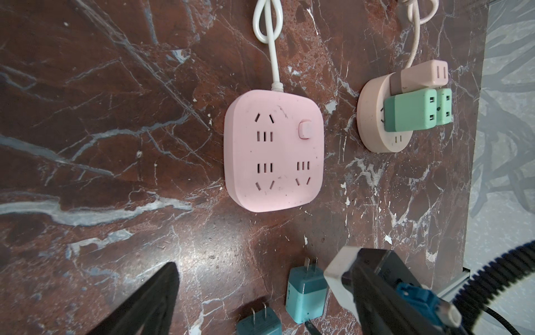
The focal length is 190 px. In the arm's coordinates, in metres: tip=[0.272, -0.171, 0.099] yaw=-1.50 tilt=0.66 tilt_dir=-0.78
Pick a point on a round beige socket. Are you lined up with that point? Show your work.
Round beige socket: pixel (381, 141)
Where the gripper would land if lowered straight down: (214, 221)
Offset right in the picture ≈ 0.212 m
Offset up in the picture ≈ 0.074 m
Picture right, in the arm's axes = (cos(yaw), sin(yaw)) = (cos(-1.50), sin(-1.50)) = (0.071, -0.997)
Picture up, in the arm's axes = (-sin(yaw), cos(yaw)) = (0.997, 0.071)
Move = offset right · picture right + offset up · picture up = 0.212 · (0.071, -0.997) + 0.074 · (0.997, 0.071) = (0.089, -0.206) m
New position = tip + move = (0.272, -0.171) + (0.089, -0.206) = (0.361, -0.377) m
Distance to move = √(0.089² + (-0.206)²) = 0.224 m
Lined up (within 0.02 m)? 0.224 ≥ 0.02, so no
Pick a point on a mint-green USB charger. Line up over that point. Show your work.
Mint-green USB charger: pixel (444, 97)
Where the gripper would land if lowered straight down: (214, 221)
Offset right in the picture ≈ 0.256 m
Offset up in the picture ≈ 0.122 m
Picture right, in the arm's axes = (cos(yaw), sin(yaw)) = (cos(-1.50), sin(-1.50)) = (0.071, -0.997)
Picture up, in the arm's axes = (-sin(yaw), cos(yaw)) = (0.997, 0.071)
Move = offset right · picture right + offset up · picture up = 0.256 · (0.071, -0.997) + 0.122 · (0.997, 0.071) = (0.140, -0.247) m
New position = tip + move = (0.272, -0.171) + (0.140, -0.247) = (0.412, -0.418) m
Distance to move = √(0.140² + (-0.247)²) = 0.284 m
Lined up before moving (within 0.02 m)? 0.284 ≥ 0.02, so no
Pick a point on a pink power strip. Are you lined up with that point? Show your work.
Pink power strip: pixel (274, 122)
Where the gripper would land if lowered straight down: (214, 221)
Offset right in the picture ≈ 0.044 m
Offset up in the picture ≈ 0.083 m
Picture right, in the arm's axes = (cos(yaw), sin(yaw)) = (cos(-1.50), sin(-1.50)) = (0.071, -0.997)
Picture up, in the arm's axes = (-sin(yaw), cos(yaw)) = (0.997, 0.071)
Move = offset right · picture right + offset up · picture up = 0.044 · (0.071, -0.997) + 0.083 · (0.997, 0.071) = (0.086, -0.038) m
New position = tip + move = (0.272, -0.171) + (0.086, -0.038) = (0.358, -0.209) m
Distance to move = √(0.086² + (-0.038)²) = 0.094 m
Lined up (within 0.02 m)? 0.094 ≥ 0.02, so no
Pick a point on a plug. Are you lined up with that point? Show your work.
Plug: pixel (307, 283)
Where the gripper would land if lowered straight down: (214, 221)
Offset right in the picture ≈ 0.089 m
Offset up in the picture ≈ -0.068 m
Picture right, in the arm's axes = (cos(yaw), sin(yaw)) = (cos(-1.50), sin(-1.50)) = (0.071, -0.997)
Picture up, in the arm's axes = (-sin(yaw), cos(yaw)) = (0.997, 0.071)
Move = offset right · picture right + offset up · picture up = 0.089 · (0.071, -0.997) + (-0.068) · (0.997, 0.071) = (-0.061, -0.094) m
New position = tip + move = (0.272, -0.171) + (-0.061, -0.094) = (0.211, -0.265) m
Distance to move = √((-0.061)² + (-0.094)²) = 0.112 m
Lined up (within 0.02 m)? 0.112 ≥ 0.02, so no
